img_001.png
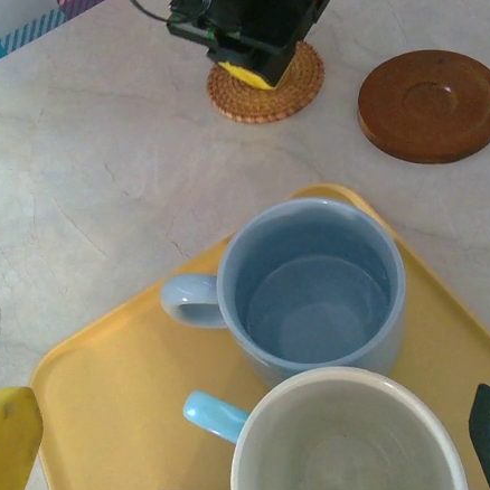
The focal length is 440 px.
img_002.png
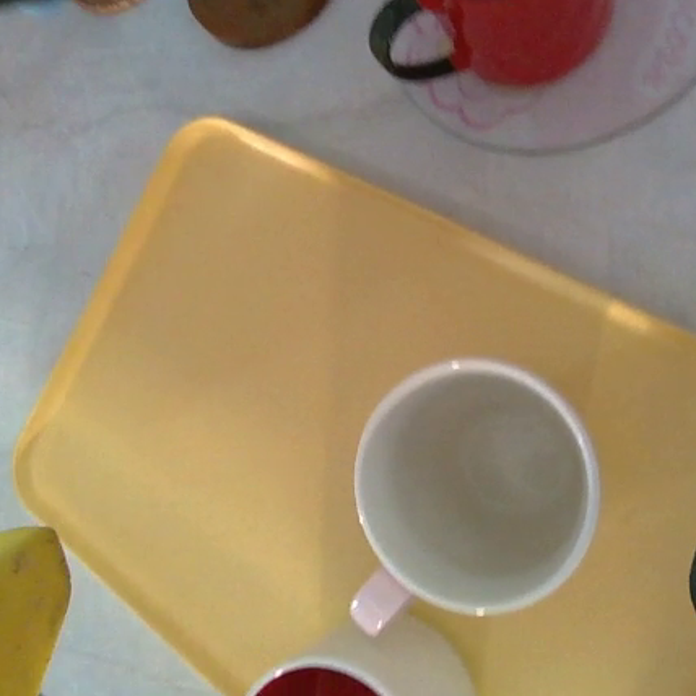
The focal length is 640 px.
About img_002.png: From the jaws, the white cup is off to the right as seen in the photo.
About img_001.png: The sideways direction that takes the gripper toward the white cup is right.
